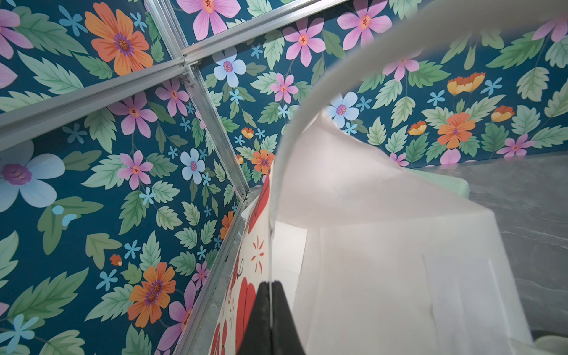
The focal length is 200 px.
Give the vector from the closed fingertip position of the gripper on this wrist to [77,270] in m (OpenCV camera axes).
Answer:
(-0.277, 0.069, 0.188)

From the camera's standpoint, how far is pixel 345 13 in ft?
1.292

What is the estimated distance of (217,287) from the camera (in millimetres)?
425

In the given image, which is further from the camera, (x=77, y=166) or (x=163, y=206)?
(x=163, y=206)

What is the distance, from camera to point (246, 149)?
62.2 centimetres

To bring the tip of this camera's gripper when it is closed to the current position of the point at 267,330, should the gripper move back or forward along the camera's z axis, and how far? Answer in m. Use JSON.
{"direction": "back", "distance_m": 0.025}

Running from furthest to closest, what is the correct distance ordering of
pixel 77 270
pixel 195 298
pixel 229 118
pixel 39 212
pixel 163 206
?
1. pixel 229 118
2. pixel 195 298
3. pixel 163 206
4. pixel 77 270
5. pixel 39 212

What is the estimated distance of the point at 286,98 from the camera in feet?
1.674

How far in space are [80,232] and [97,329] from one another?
138 mm

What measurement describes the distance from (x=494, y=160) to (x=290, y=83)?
51.3cm

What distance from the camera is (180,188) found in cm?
47.1

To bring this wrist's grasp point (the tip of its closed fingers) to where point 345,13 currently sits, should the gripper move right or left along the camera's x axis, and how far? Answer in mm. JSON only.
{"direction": "right", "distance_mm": 145}

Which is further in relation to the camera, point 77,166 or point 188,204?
point 188,204

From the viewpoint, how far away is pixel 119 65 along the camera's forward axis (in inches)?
14.32

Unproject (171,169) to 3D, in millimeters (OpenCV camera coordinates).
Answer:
(-230, -24, 450)

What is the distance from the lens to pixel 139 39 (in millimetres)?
406

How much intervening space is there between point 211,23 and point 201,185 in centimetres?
36.1

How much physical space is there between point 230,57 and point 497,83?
57.8 centimetres

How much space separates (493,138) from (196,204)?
28.71 inches

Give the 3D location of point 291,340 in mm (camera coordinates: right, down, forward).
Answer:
(6, 47, 62)

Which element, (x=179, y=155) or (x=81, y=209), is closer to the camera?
(x=81, y=209)

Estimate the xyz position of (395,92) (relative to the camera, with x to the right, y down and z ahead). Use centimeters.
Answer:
(28.4, -18.8, 45.6)

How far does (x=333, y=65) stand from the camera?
17.73 inches

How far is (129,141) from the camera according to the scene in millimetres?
369

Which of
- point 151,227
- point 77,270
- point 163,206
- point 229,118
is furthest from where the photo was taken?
point 229,118

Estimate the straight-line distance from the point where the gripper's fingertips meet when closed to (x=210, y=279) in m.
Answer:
0.454

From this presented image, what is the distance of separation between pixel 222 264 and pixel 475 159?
675 mm
